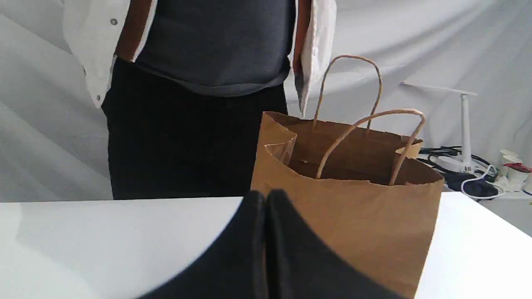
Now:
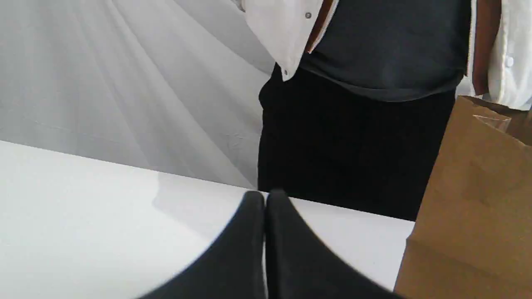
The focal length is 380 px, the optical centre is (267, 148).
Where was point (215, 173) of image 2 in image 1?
[68, 177]
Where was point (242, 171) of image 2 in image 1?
[96, 169]
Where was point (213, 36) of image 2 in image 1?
[30, 31]
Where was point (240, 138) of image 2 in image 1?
[88, 138]
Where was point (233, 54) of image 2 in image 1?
[60, 49]
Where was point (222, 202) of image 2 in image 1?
[76, 224]
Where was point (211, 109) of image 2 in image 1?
[47, 111]
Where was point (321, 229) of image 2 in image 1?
[180, 227]
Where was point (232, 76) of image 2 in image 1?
[65, 73]
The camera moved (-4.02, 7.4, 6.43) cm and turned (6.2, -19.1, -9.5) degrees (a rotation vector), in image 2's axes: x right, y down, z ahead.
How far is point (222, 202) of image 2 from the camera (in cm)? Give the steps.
Same point in image 1: (76, 224)
Lens distortion: small
With the camera's turn undone = (76, 224) rotated by (-6.2, 19.1, 9.5) degrees = (202, 237)
Shift in y = 237 − 202 = 35 px
Pixels from centre = 237 − 148 = 89 px
Depth = (focal length × move down − pixels from centre × move ahead) / shift = (380 × 7.4 − 89 × 6.43) / 35 = (2812 − 572.27) / 35 = 2239.73 / 35 = 64.0 cm
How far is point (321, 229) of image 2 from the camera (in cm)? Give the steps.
Same point in image 1: (180, 227)
Lens distortion: small
With the camera's turn undone = (180, 227) rotated by (-6.2, 19.1, 9.5) degrees = (292, 263)
Shift in y = 263 − 229 = 34 px
Pixels from centre = 263 − 148 = 115 px
Depth = (focal length × move down − pixels from centre × move ahead) / shift = (380 × 7.4 − 115 × 6.43) / 34 = (2812 − 739.45) / 34 = 2072.55 / 34 = 61.0 cm
